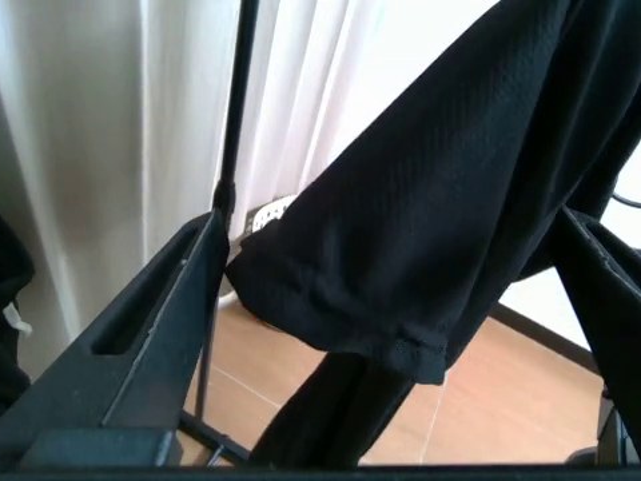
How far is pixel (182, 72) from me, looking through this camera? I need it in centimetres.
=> ~69.9 centimetres.
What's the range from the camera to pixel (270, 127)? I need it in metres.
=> ~1.121 metres.
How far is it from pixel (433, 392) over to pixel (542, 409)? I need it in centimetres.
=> ~41.2 centimetres.
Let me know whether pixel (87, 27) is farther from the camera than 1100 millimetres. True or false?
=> False.
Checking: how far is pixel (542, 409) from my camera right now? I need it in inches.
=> ~57.1 inches.
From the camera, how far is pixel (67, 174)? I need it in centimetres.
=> ~62.2 centimetres.
